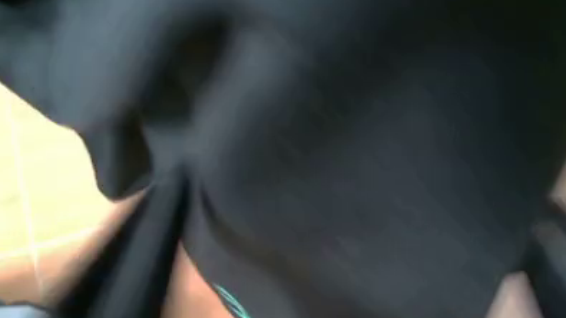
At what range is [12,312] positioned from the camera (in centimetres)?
85.3

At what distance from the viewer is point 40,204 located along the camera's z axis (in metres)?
1.243

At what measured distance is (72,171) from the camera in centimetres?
131.4

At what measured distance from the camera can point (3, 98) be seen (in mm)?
1421
